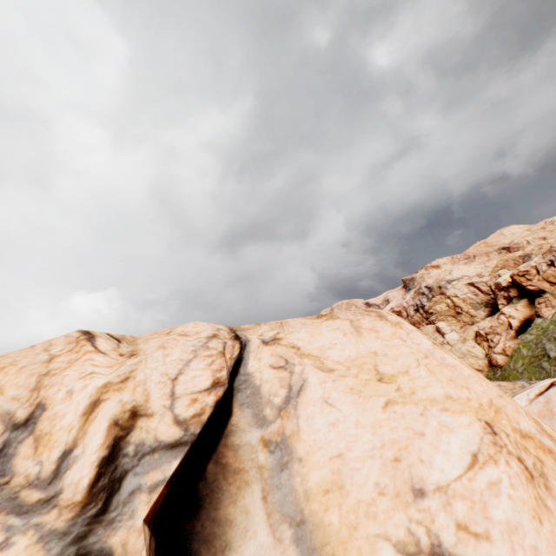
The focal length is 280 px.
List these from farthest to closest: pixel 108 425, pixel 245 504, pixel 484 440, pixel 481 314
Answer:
1. pixel 481 314
2. pixel 484 440
3. pixel 245 504
4. pixel 108 425

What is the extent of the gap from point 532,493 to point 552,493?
1.59 ft

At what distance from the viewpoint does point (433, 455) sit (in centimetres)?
582

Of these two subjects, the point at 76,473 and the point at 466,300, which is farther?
the point at 466,300

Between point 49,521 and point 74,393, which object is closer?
point 49,521

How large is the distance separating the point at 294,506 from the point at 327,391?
258cm

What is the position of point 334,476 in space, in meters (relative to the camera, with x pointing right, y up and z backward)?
(1.11, -3.87, -5.41)

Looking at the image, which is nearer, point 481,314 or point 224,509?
point 224,509

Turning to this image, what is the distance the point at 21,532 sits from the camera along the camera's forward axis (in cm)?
335

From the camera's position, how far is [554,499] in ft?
17.8

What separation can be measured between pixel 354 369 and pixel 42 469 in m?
6.68

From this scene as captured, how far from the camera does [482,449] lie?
6.00 metres

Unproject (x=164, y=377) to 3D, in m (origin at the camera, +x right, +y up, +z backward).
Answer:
(-2.34, -2.06, -5.75)

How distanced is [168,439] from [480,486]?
19.6ft

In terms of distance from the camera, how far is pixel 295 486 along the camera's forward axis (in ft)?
17.2

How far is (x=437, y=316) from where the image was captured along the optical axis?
1923 inches

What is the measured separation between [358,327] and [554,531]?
6.07m

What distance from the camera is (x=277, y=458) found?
5672mm

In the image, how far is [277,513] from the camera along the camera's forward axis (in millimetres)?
4895

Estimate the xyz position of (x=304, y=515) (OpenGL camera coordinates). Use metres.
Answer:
(0.47, -4.17, -4.88)

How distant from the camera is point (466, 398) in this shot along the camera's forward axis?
7.12m

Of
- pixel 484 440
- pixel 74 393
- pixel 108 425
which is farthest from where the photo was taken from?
pixel 484 440

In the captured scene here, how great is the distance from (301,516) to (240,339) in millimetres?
4174
